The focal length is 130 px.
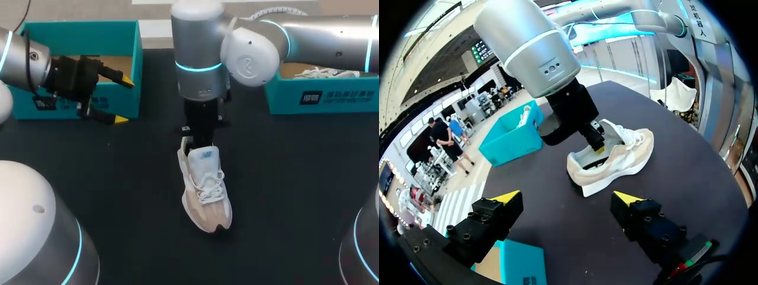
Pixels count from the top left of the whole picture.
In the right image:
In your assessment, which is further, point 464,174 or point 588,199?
point 464,174

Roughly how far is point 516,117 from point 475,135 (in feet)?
18.37

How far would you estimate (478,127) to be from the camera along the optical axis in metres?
5.54

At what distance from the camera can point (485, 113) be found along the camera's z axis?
6027 mm

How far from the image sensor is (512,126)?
2.784ft

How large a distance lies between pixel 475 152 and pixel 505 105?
4.09 m

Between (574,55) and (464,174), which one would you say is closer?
(574,55)

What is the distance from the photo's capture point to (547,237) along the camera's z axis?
0.854 ft

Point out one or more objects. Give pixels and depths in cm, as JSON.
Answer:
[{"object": "shoe", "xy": [615, 161], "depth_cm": 27.4}]

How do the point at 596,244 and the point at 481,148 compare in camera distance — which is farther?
the point at 481,148

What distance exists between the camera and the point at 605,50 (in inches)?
157.16

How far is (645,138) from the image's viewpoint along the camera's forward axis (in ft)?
0.97

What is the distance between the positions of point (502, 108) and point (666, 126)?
711.0cm

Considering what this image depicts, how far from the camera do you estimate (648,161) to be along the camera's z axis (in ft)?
1.05

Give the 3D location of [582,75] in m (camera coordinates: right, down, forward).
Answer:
(0.667, -3.188, 5.088)

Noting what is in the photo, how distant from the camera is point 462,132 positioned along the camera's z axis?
391.9 centimetres

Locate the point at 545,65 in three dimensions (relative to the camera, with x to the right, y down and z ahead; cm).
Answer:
(-2.7, -9.9, 13.3)

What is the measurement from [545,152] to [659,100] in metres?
1.53
